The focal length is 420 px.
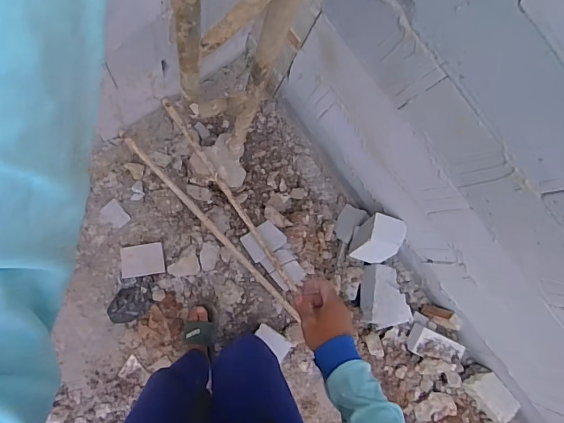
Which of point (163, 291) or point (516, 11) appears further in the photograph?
point (163, 291)

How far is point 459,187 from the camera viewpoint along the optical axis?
1061 mm

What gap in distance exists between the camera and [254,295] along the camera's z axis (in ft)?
4.73

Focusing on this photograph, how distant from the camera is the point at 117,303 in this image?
4.417ft

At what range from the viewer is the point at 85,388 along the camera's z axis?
127.0cm

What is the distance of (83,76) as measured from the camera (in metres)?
0.14

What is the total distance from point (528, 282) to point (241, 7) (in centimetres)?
98.2

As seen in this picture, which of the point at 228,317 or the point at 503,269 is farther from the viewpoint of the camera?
the point at 228,317

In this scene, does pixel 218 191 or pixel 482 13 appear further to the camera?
pixel 218 191

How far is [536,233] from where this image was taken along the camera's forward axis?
95.1 centimetres

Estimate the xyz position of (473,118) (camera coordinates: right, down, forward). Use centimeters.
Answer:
(37.9, -18.6, 87.1)

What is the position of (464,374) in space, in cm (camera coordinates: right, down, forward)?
(67.5, 60.9, 163.0)

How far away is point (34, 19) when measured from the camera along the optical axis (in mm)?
115

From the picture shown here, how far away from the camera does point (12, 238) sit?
138mm

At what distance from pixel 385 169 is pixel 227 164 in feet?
1.70

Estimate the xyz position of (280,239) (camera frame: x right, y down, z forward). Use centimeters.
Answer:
(-0.7, 9.8, 145.4)

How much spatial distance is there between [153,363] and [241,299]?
356 millimetres

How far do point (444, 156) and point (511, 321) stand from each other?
2.040 feet

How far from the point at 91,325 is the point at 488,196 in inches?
47.13

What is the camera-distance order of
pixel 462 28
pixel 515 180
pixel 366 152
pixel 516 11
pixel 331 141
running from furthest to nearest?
pixel 331 141, pixel 366 152, pixel 515 180, pixel 462 28, pixel 516 11

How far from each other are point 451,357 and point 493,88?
1.12 metres

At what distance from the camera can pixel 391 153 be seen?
1.21 meters

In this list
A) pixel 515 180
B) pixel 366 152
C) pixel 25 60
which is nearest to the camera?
pixel 25 60
